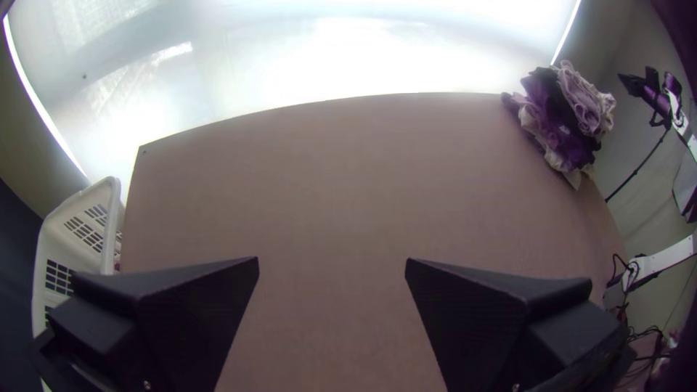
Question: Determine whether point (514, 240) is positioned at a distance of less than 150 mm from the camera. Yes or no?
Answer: no

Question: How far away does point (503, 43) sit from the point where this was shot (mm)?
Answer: 574

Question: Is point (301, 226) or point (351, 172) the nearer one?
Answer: point (301, 226)

